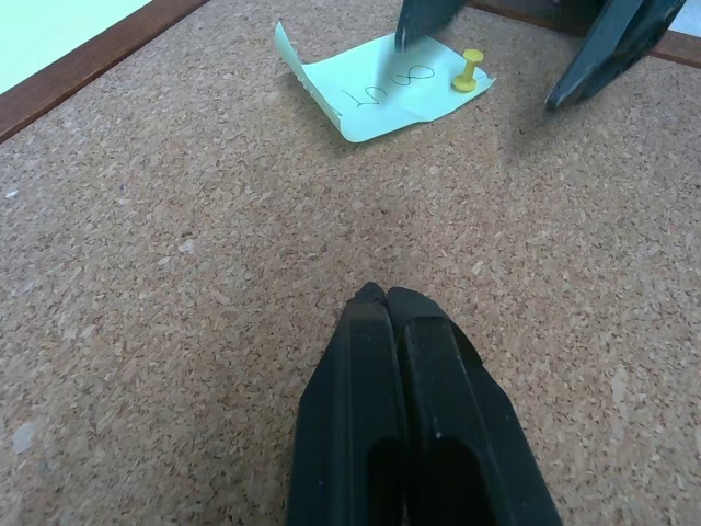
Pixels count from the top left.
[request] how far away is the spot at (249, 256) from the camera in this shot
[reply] 4.4 inches
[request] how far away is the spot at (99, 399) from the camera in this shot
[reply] 3.6 inches
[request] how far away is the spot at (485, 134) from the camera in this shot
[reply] 5.5 inches
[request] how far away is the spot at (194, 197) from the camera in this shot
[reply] 4.9 inches
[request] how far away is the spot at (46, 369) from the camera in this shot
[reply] 3.8 inches
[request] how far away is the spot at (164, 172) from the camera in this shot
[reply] 5.1 inches
